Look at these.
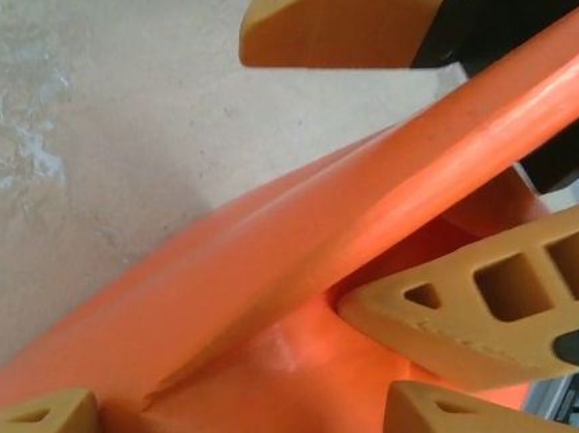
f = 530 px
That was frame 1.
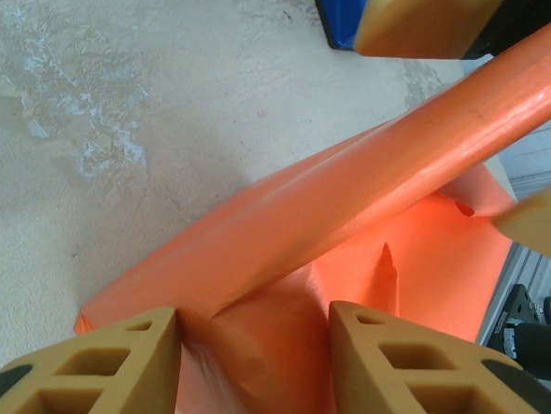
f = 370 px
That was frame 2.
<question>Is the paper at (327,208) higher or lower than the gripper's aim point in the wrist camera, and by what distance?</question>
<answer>Up by 3.4 cm</answer>
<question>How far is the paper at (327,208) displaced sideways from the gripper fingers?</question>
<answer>Right by 1.6 cm</answer>
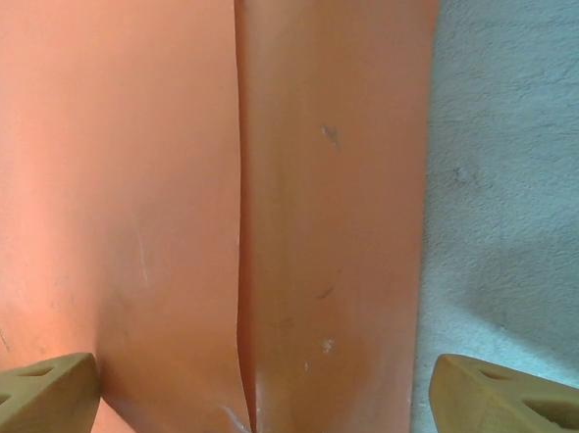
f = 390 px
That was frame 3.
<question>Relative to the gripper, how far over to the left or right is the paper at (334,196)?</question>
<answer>Right by 1.3 cm</answer>
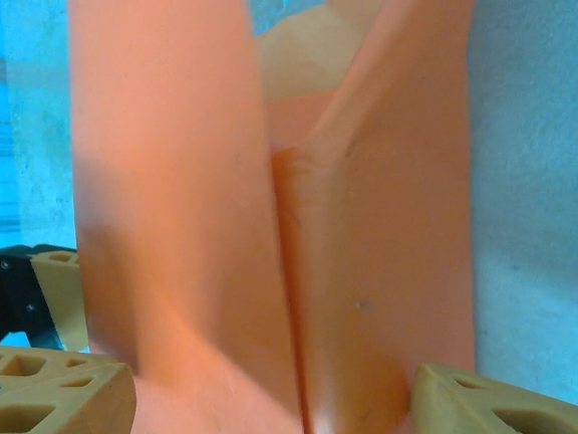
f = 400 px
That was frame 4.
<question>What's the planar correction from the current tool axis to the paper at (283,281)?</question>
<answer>Right by 0.2 cm; up by 2.4 cm</answer>
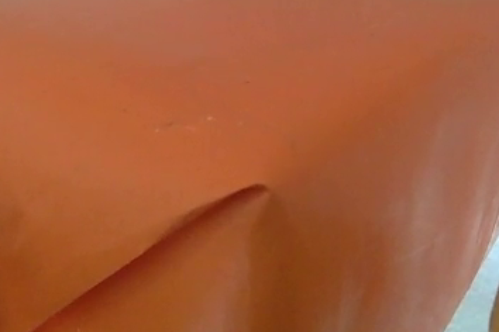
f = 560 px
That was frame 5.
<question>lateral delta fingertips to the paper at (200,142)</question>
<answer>Left by 0.4 cm</answer>
